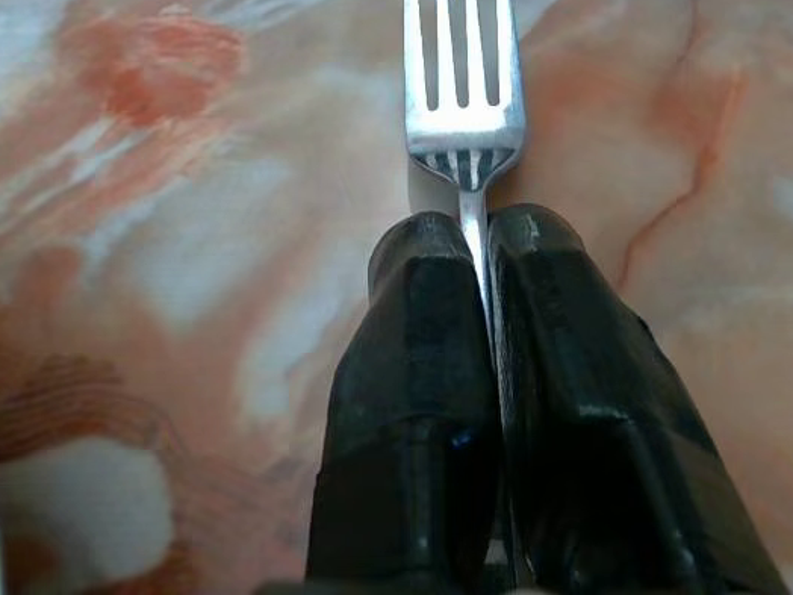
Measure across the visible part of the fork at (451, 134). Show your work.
Actual size ~ 2.5 cm
Endpoints: (406, 135), (524, 133)
Size in pixels = sqrt((524 - 406)**2 + (135 - 133)**2) = 118 px
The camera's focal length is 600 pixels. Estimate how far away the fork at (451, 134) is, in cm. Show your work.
Depth = focal length * actual size / size in pixels = 600 * 2.5 / 118 = 12.7 cm
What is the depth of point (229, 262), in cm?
11.5
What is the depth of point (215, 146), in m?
0.132
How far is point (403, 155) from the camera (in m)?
0.126
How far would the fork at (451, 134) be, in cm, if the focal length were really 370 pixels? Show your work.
Depth = focal length * actual size / size in pixels = 370 * 2.5 / 118 = 7.8 cm
